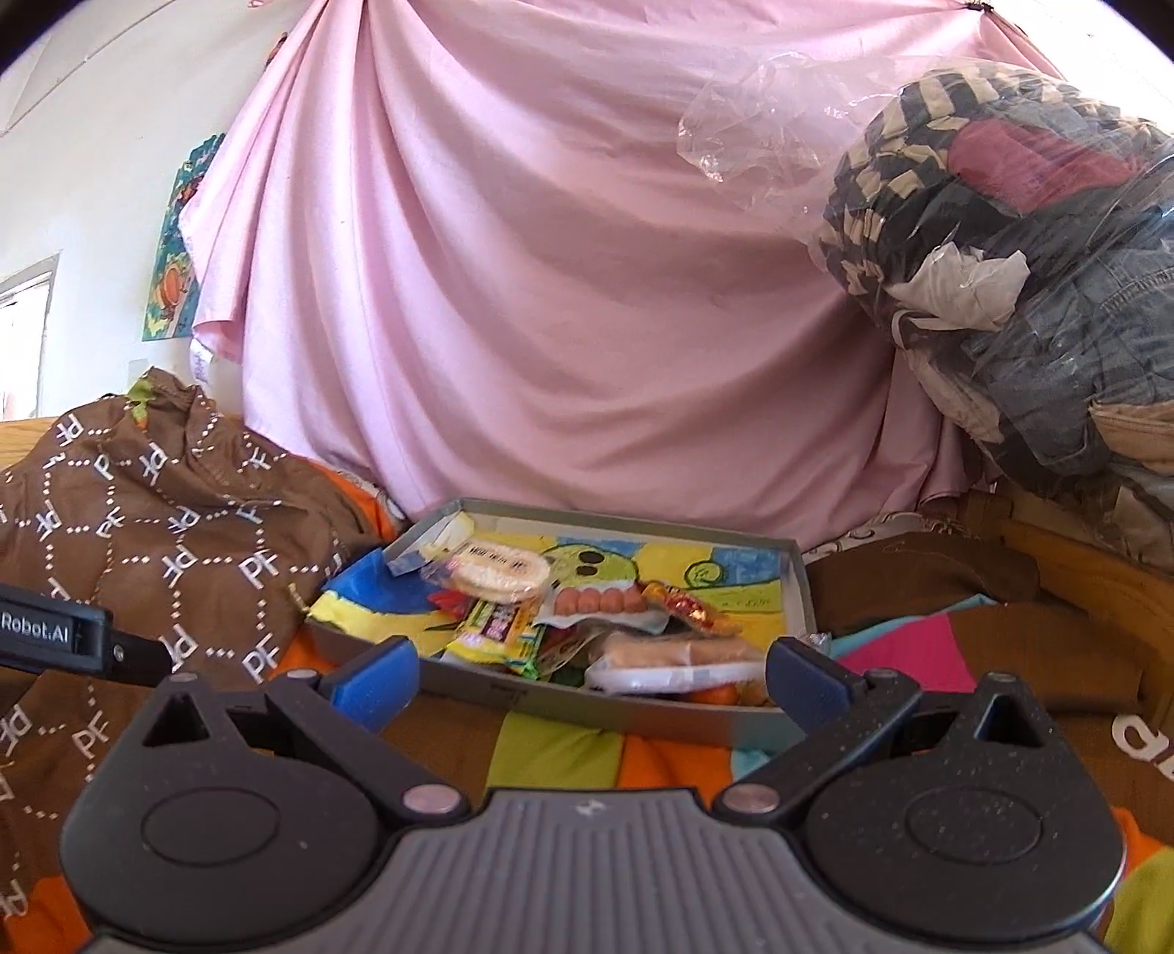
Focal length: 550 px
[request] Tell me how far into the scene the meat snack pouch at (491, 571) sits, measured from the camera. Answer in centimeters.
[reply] approx. 37.6 cm
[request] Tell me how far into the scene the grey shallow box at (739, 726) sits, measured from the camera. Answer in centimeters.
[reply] approx. 28.3 cm
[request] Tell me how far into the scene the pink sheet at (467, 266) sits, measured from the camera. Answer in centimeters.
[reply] approx. 55.1 cm
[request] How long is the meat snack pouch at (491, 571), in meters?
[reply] approx. 0.081 m
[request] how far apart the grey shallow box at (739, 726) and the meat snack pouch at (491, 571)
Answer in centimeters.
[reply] approx. 19.7 cm
